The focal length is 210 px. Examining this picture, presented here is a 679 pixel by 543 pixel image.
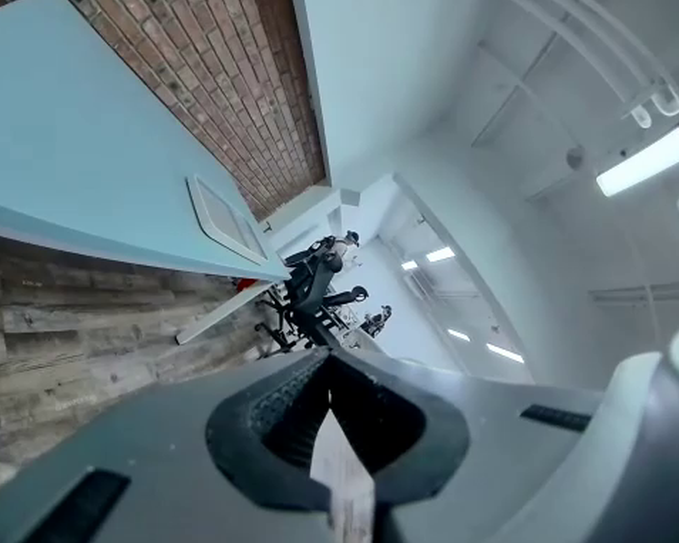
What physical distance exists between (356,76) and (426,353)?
250.09 inches

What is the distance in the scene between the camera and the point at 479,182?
85.71 inches

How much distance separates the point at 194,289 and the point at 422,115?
8.785 feet

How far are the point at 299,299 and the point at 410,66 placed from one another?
6.937ft

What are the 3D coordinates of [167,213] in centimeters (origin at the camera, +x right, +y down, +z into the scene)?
(-33.7, -10.4, 33.8)

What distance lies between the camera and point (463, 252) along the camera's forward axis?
2.160 metres

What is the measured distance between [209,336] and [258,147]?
1341mm

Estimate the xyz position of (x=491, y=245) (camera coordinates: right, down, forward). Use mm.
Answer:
(1711, -253, 2137)

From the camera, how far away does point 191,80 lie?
568 millimetres

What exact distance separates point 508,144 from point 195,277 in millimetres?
3527

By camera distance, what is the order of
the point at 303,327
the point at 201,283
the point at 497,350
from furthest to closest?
the point at 497,350 > the point at 303,327 > the point at 201,283

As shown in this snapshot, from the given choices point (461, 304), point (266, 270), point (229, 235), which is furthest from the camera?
point (461, 304)

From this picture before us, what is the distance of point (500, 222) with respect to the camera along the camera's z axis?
2.144 meters

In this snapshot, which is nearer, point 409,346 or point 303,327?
point 303,327

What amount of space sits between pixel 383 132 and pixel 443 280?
4799 mm

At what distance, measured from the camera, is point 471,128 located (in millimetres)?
1965

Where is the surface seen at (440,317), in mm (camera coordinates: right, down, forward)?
(2861, 1358, 5867)

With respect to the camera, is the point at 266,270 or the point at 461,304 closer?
the point at 266,270

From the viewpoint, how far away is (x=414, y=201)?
91.99 inches

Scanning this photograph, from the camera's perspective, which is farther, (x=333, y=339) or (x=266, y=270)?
(x=333, y=339)

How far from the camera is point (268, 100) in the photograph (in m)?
0.913

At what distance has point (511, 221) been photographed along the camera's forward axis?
2.137m

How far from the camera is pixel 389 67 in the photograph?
99.0 centimetres
